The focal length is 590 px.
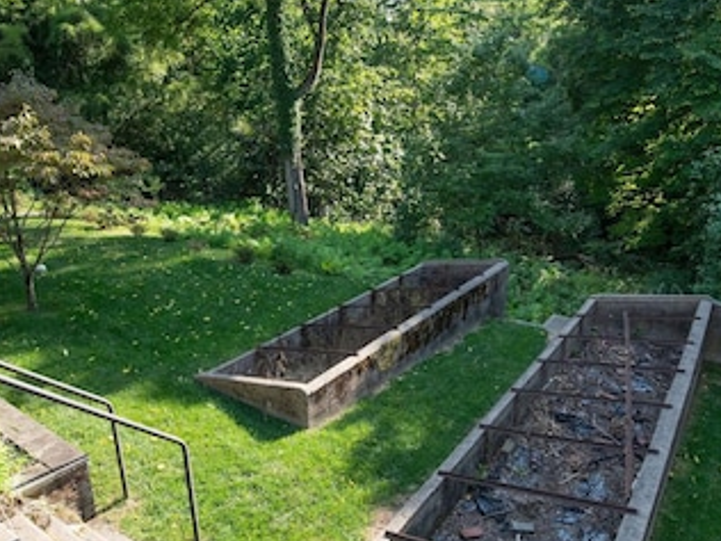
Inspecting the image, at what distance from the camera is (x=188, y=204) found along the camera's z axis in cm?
1471

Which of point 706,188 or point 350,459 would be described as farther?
point 706,188

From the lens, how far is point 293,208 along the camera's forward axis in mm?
13418

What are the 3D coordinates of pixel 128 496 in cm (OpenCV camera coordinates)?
(-159, 156, 435)

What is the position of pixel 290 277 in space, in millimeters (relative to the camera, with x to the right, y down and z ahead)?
(-1059, 75, 9539)

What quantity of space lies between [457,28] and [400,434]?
47.8 ft

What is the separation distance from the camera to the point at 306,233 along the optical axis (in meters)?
12.3

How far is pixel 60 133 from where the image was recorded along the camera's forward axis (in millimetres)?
6443

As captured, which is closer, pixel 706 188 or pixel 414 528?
pixel 414 528

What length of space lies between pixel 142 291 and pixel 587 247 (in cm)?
872

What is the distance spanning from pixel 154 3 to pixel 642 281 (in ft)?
36.9

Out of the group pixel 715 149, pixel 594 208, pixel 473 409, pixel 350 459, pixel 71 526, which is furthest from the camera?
pixel 594 208

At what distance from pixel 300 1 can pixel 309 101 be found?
271 cm

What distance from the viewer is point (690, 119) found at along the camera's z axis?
993 centimetres

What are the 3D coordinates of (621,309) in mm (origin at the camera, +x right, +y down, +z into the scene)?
(3523, 499, 7740)

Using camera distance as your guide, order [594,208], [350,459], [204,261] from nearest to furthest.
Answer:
[350,459] → [204,261] → [594,208]

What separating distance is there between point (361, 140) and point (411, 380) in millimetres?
10628

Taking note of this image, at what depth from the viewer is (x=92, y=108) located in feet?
50.3

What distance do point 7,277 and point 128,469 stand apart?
5.29 m

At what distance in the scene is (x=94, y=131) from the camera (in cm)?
698

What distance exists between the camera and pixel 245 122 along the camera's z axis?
637 inches

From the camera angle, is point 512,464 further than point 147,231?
No

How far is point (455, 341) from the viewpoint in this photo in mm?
7681
